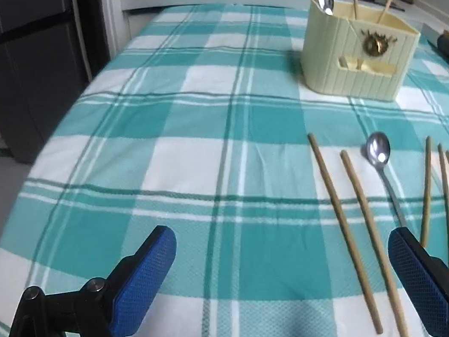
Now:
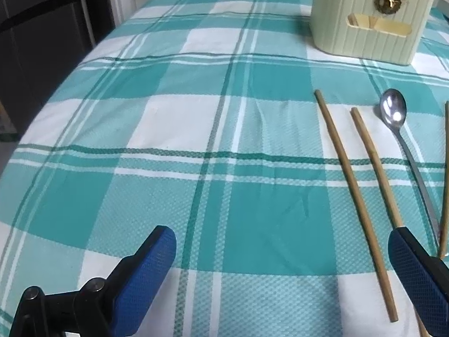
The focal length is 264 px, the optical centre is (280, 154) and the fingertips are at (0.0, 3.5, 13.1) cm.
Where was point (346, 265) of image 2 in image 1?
[340, 289]
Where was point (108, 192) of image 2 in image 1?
[128, 232]
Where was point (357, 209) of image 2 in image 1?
[346, 243]
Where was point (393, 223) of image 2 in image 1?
[377, 253]
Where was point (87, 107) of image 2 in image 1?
[96, 145]
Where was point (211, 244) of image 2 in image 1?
[227, 277]
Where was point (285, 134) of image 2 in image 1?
[283, 177]
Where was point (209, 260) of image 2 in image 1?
[228, 291]
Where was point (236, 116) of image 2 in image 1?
[240, 161]
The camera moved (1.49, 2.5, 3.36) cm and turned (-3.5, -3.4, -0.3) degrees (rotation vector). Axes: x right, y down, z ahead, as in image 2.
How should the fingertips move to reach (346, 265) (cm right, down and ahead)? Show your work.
Same point in image 1: (340, 289)
Lens distortion: too large to triangulate
Depth by eye ≈ 15.9 cm
Right of the camera ≈ 4.4 cm
Down from the camera ≈ 7.3 cm
Offset = (right, down, depth) − fingertips = (4.4, 7.3, 15.9) − (0.0, 3.5, 13.1) = (4.4, 3.8, 2.8) cm
Would the fingertips close on that exact spot? no
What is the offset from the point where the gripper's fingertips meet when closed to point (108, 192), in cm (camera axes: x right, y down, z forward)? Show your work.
Same point in image 1: (128, 232)
Lens distortion: too large to triangulate
Depth by eye ≈ 17.7 cm
Right of the camera ≈ -13.7 cm
Down from the camera ≈ 3.1 cm
Offset = (right, down, depth) − fingertips = (-13.7, 3.1, 17.7) − (0.0, 3.5, 13.1) = (-13.7, -0.4, 4.6) cm
Would the fingertips close on that exact spot? no
